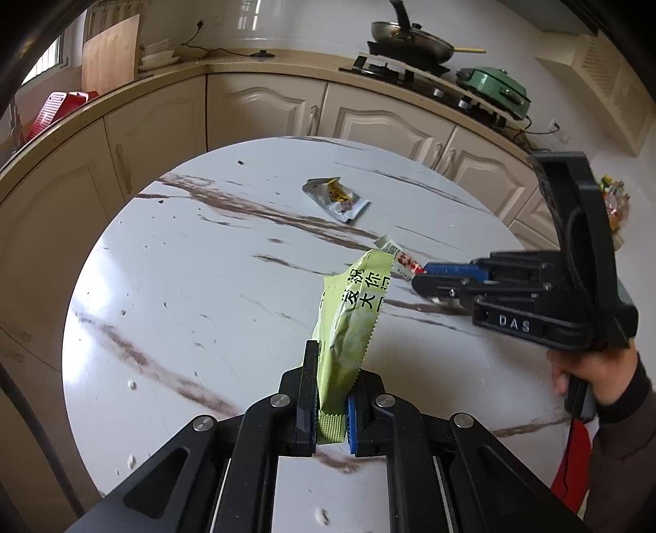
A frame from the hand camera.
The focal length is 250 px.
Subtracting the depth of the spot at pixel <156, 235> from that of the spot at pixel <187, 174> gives 0.07 m.
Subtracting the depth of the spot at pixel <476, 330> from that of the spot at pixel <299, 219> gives 0.04 m.
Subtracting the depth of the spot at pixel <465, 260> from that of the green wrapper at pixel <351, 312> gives -0.20 m.
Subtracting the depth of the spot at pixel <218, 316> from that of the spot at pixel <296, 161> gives 0.15 m.
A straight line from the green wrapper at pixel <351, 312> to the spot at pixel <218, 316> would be 0.13 m long.
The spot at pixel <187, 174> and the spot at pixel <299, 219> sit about 0.16 m from each other.
